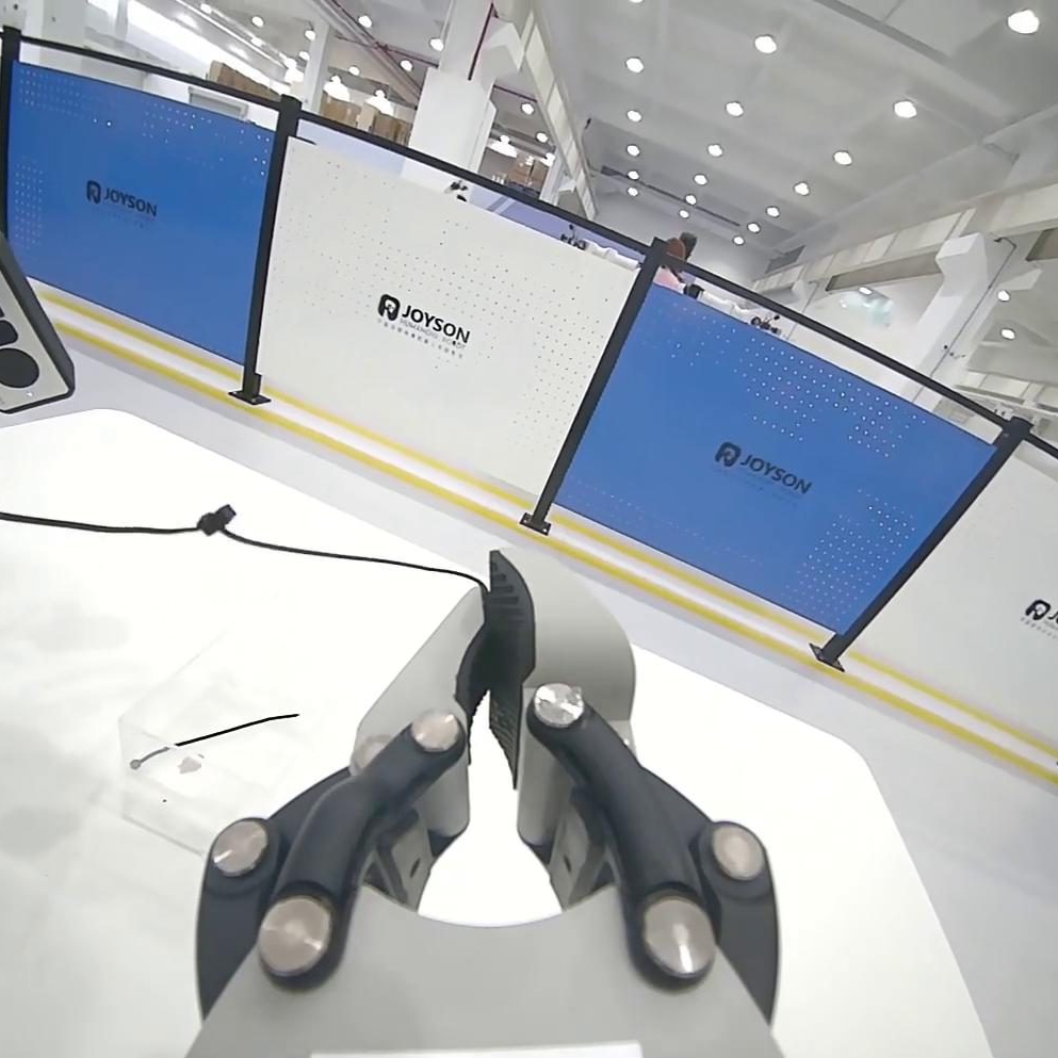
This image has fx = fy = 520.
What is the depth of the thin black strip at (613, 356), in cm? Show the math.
Real span: about 101.1 cm
Edges: (533, 528), (662, 252)
Span in pixels = sqrt((662 - 533)^2 + (528 - 252)^2) = 305 px
Depth = focal length * real span / span in pixels = 520 * 101.1 / 305 = 172.4 cm
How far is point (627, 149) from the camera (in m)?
6.855
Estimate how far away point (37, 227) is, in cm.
181.8
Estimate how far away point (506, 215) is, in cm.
163.1
